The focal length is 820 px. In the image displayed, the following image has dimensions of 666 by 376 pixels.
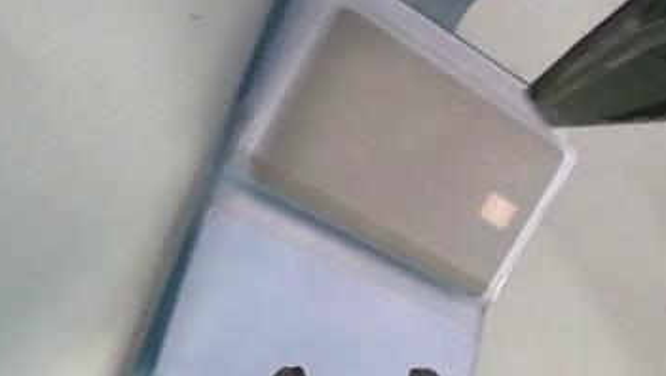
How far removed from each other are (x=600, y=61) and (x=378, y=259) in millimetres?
112

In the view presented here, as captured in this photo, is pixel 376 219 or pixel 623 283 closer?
pixel 376 219

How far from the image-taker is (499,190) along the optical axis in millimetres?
250

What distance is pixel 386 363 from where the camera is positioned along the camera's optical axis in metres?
0.238

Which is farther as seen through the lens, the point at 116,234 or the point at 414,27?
the point at 414,27

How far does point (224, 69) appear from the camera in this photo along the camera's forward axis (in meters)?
0.246

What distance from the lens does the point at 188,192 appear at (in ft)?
0.765

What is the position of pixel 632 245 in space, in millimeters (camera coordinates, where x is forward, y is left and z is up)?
(312, -117, -22)

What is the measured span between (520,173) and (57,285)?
0.138 m

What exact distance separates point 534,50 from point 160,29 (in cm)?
13.9

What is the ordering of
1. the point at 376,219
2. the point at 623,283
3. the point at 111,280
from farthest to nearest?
the point at 623,283
the point at 376,219
the point at 111,280

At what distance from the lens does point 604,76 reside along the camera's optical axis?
152 mm

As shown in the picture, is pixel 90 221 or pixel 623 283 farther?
pixel 623 283

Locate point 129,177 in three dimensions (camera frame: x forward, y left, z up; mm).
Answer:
(226, 55, 2)

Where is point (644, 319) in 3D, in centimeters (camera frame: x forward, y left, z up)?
(30.7, -12.1, -5.1)

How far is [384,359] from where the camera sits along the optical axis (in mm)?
238

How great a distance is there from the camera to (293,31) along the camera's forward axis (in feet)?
0.841

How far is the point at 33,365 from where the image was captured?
0.671 ft

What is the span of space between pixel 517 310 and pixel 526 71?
88mm

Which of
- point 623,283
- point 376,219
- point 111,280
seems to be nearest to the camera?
point 111,280

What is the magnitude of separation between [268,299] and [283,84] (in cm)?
6.0

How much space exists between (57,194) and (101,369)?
4.7 centimetres

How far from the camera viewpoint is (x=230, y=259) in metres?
0.228
